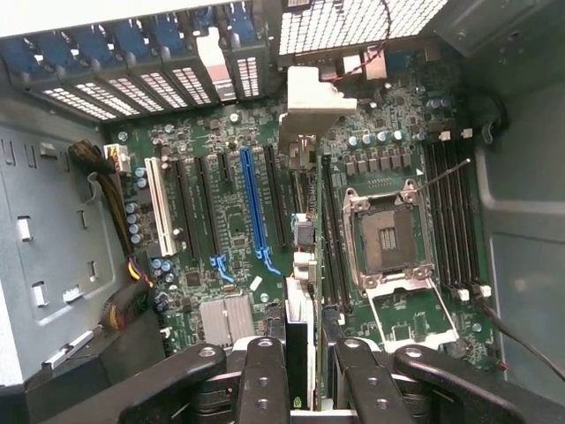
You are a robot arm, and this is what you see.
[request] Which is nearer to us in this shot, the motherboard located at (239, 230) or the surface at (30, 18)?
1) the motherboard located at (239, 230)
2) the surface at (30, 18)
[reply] 2)
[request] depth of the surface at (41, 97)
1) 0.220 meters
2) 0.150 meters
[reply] 1)
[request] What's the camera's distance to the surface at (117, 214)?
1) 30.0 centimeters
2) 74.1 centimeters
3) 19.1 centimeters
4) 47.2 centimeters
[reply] 1)
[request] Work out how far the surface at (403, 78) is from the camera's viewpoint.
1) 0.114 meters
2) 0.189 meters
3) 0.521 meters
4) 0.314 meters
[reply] 4)
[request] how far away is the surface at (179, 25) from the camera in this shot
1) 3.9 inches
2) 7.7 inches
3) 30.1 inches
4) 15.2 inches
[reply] 2)
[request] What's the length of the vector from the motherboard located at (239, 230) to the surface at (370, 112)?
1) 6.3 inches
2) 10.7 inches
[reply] 1)
